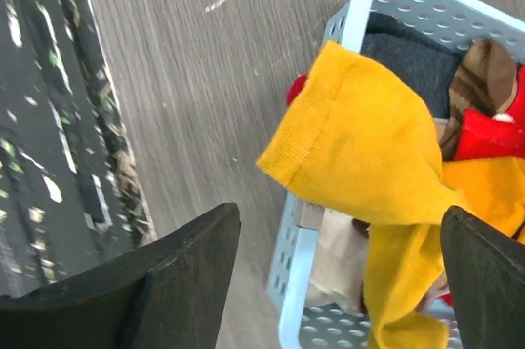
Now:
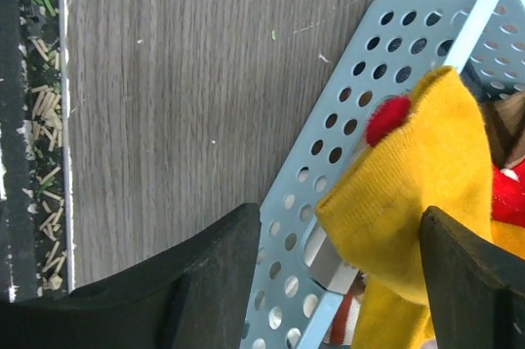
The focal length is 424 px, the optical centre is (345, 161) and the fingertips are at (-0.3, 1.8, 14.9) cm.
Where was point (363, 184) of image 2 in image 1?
[284, 137]
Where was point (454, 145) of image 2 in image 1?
[369, 96]
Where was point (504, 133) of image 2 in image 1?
[480, 83]
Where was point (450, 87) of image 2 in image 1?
[333, 53]
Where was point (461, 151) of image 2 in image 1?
[379, 99]
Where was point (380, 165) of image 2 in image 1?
[293, 121]
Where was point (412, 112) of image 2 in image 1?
[307, 79]
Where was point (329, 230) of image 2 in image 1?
[273, 176]
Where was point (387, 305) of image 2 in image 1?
[385, 245]
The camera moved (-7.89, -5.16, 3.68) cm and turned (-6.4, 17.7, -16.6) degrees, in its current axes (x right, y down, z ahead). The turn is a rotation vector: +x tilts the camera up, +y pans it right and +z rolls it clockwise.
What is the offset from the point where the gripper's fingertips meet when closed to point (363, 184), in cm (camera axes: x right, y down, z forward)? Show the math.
In image 1: (284, 137)
Lens distortion: small
Corrected for the turn = (284, 137) rotated by (6.4, -17.7, 16.6) degrees = (157, 46)
Parallax in x = 157 - 363 = -206 px
Pixels from centre = 157 - 345 = -188 px
Depth = (focal length · move right - pixels from centre · move ahead) / parallax = (424 · (-7.89) - (-188) · 3.68) / (-206) = (-3345.36 - (-691.84)) / (-206) = -2653.52 / (-206) = 12.9 cm
Right of the camera = (x - centre x) · depth / focal length = (363 - 345) · 12.9 / 424 = 0.5 cm
Down from the camera = (y - centre y) · depth / focal length = (184 - 161) · 12.9 / 424 = 0.7 cm
Offset = (right, down, depth) - fingertips = (0.5, 0.7, 12.9) - (-0.3, 1.8, 14.9) = (0.8, -1.1, -2.0) cm
Is that point where the fingertips would close? no
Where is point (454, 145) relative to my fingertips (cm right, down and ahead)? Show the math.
In image 1: (369, 96)
Lens distortion: small
Corrected for the turn = (369, 96) rotated by (6.4, -17.7, 16.6) degrees = (262, 35)
Parallax in x = 262 - 454 = -192 px
Pixels from centre = 262 - 345 = -83 px
Depth = (focal length · move right - pixels from centre · move ahead) / parallax = (424 · (-7.89) - (-83) · 3.68) / (-192) = (-3345.36 - (-305.44)) / (-192) = -3039.92 / (-192) = 15.8 cm
Right of the camera = (x - centre x) · depth / focal length = (454 - 345) · 15.8 / 424 = 4.1 cm
Down from the camera = (y - centre y) · depth / focal length = (145 - 161) · 15.8 / 424 = -0.6 cm
Offset = (right, down, depth) - fingertips = (4.1, -0.6, 15.8) - (-0.3, 1.8, 14.9) = (4.4, -2.4, 0.9) cm
Is that point where the fingertips would close? no
